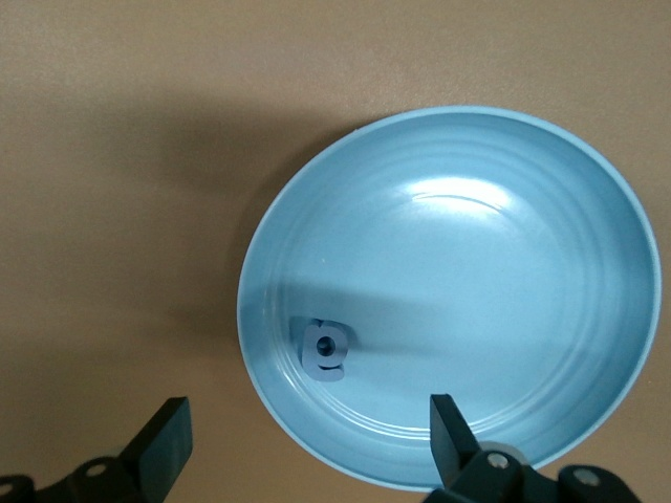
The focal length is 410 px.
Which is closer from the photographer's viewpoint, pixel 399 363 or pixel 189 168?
pixel 189 168

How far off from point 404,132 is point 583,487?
5.31 inches

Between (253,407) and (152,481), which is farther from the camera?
(253,407)

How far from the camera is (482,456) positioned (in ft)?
0.348

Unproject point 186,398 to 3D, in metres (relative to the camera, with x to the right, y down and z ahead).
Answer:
(-0.055, 0.053, 0.146)

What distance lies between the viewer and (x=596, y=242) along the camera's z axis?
7.52 inches

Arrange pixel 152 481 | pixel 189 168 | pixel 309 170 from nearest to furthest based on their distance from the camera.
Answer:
pixel 152 481 → pixel 309 170 → pixel 189 168

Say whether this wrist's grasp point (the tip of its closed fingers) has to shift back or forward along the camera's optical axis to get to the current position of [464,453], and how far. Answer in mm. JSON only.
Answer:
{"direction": "back", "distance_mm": 51}

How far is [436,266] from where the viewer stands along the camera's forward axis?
8.01 inches

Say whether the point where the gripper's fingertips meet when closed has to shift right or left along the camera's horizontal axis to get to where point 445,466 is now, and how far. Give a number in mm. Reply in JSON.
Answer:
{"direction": "right", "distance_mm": 45}

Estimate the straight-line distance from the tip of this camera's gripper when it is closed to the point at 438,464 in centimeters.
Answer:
5.4

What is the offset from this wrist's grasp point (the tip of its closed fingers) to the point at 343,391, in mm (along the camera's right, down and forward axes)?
(14, 16, 57)

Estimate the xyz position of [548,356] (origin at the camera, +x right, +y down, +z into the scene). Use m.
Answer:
(0.111, 0.055, 0.212)

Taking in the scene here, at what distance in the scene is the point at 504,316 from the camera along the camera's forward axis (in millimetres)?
209

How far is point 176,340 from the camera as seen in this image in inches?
8.71

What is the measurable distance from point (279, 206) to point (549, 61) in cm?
13.7

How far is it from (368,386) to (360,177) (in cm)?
11.3

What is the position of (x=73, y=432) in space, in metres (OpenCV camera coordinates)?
(-0.157, 0.107, 0.239)

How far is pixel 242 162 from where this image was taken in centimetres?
19.5

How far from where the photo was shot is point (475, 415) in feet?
0.730

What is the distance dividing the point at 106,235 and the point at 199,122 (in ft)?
0.251

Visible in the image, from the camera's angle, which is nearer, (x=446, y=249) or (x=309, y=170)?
(x=309, y=170)

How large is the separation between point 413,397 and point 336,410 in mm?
43

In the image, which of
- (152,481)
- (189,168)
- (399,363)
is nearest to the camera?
(152,481)

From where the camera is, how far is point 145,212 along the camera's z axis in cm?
20.2

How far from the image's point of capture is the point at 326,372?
21.3 cm

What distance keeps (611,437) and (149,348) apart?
0.880ft
